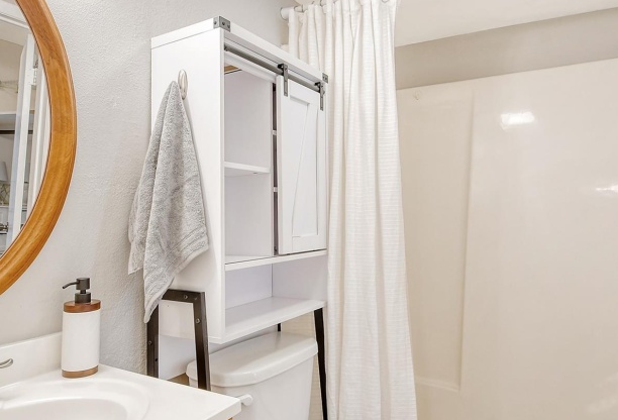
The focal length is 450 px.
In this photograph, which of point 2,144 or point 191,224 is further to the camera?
point 191,224

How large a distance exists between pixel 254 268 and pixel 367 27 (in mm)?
984

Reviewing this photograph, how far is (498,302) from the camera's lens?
209 cm

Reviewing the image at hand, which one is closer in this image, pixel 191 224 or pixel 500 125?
pixel 191 224

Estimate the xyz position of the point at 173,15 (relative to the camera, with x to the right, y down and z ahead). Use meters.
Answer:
(-0.41, -0.59, 1.42)

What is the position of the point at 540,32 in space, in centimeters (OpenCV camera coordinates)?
(109, -83, 220)

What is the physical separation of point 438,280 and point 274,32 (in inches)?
54.0

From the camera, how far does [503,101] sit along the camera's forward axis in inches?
84.4

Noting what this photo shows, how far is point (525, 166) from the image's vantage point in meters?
2.09

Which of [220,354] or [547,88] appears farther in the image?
[547,88]

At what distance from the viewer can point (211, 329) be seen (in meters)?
1.19

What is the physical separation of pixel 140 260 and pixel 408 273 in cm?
148

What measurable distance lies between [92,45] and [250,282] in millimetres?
943

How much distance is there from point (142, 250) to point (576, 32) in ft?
7.00

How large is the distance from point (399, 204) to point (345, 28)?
69 cm

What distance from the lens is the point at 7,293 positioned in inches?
37.6

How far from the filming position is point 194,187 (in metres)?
1.18

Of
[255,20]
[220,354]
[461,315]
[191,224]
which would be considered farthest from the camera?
[461,315]

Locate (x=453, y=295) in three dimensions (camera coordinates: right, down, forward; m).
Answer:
(0.70, 0.42, 2.20)

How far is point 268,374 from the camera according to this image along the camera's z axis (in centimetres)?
132

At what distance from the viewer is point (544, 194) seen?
6.72 ft

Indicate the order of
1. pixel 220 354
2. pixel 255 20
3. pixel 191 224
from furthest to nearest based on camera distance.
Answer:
pixel 255 20
pixel 220 354
pixel 191 224

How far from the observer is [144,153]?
1.29m
